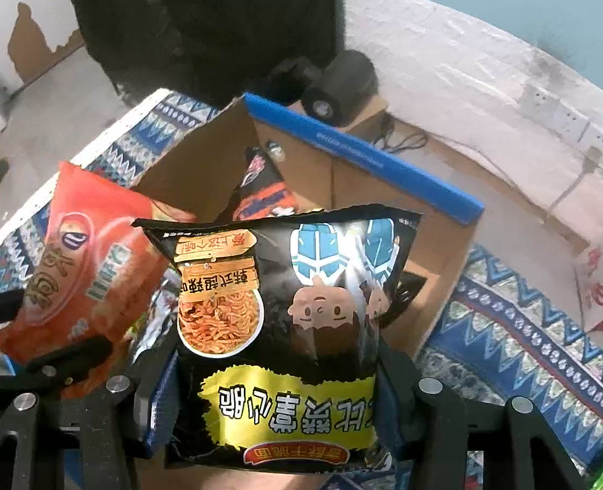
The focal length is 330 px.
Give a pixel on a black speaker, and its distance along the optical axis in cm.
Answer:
(342, 80), 73.5 cm

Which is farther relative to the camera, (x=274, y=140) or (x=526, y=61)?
(x=526, y=61)

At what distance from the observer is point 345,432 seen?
0.277ft

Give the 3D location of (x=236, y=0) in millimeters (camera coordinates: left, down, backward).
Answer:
(115, -466, -495)

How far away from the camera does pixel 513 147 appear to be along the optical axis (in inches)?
26.49

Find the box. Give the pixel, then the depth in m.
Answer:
(363,149), 0.232 m

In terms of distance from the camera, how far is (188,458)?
0.081m

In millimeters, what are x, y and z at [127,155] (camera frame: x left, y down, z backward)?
(224, -117, -378)

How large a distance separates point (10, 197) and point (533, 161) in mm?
1742

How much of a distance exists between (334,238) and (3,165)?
5.565 feet

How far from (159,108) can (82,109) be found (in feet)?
3.781

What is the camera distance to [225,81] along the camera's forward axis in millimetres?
630

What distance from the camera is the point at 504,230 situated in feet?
2.410

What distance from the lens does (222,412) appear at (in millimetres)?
83

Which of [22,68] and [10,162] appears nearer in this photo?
[10,162]

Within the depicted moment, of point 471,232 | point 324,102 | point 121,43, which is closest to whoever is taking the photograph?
point 471,232

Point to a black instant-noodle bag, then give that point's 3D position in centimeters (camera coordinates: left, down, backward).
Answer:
(283, 321), at (0.5, 2.1, -8.8)

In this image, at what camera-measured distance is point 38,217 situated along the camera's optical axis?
331 millimetres

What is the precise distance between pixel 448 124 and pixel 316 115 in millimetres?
354

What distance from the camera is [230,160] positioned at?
11.43 inches
